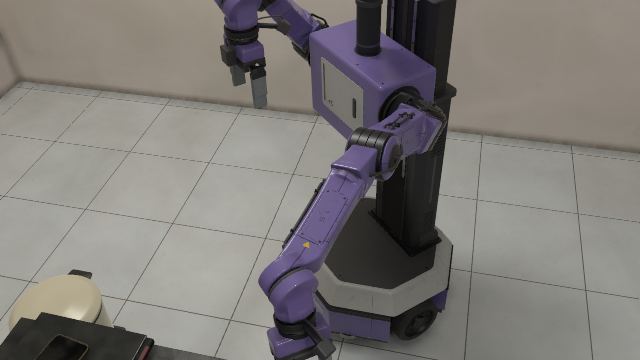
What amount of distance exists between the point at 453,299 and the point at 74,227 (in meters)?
1.519

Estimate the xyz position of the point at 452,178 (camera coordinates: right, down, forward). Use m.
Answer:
(0.571, -0.006, 2.620)

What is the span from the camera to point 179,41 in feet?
9.577

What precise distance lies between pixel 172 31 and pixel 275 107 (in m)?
0.608

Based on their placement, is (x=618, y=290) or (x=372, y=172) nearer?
(x=372, y=172)

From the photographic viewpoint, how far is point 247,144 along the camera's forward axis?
9.346ft

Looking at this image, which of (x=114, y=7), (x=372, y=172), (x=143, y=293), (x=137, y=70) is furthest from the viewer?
(x=137, y=70)

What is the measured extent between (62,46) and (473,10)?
6.719 feet

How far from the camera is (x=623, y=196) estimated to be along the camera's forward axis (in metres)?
2.501

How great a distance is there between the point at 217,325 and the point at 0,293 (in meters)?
0.831

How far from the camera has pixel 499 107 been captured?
2729 mm

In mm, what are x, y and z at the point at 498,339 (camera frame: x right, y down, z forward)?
(589, 526, 2005)

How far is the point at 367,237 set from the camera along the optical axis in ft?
6.663

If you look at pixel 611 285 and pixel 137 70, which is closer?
pixel 611 285

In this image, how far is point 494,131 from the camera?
9.241 ft

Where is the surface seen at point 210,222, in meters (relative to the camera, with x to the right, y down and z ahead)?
(-0.444, 0.172, 2.464)

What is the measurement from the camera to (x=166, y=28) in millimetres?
2889

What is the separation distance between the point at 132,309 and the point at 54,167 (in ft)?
3.189

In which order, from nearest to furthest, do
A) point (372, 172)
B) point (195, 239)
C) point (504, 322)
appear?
point (372, 172) → point (504, 322) → point (195, 239)

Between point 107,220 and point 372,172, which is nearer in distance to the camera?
point 372,172

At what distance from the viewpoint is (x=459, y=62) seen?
2634 mm

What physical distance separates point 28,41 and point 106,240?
1383 millimetres

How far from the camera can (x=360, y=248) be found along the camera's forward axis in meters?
1.995
